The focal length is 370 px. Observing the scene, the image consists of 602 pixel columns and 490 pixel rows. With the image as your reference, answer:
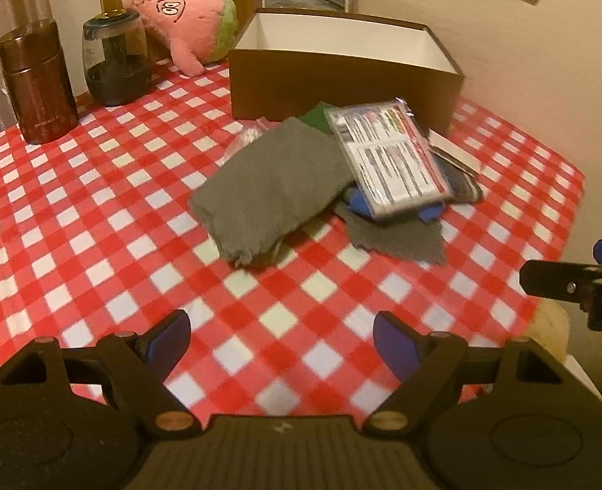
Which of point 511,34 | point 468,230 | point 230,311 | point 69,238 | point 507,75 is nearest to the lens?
point 230,311

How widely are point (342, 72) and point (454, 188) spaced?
0.215 metres

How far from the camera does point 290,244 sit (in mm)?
389

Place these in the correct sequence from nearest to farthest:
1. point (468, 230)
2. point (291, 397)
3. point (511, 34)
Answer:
point (291, 397)
point (468, 230)
point (511, 34)

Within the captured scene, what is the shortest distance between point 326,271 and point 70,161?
0.402m

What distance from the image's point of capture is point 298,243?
392 mm

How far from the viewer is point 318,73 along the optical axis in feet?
1.528

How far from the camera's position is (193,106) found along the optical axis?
55.4 cm

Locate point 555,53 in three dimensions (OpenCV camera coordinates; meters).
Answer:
(0.450, -0.322, 0.458)

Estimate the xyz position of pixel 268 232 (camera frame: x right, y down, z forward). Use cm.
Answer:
(-3.1, -1.2, 35.1)

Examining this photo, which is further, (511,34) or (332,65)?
(511,34)

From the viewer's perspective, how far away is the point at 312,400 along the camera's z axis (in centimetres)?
28.1

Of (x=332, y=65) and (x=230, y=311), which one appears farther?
(x=332, y=65)

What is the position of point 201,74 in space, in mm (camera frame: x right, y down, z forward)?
(-189, -324, 629)

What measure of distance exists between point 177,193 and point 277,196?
136 mm

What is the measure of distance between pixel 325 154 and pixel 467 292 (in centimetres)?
21.9

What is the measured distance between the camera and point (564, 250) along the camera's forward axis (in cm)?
63.5

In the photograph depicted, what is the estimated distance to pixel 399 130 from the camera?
417mm

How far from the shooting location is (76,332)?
11.62 inches

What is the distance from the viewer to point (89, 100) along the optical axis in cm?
56.7

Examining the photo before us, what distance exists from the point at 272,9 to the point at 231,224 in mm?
490

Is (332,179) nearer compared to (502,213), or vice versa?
(332,179)

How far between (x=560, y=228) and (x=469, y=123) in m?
0.255
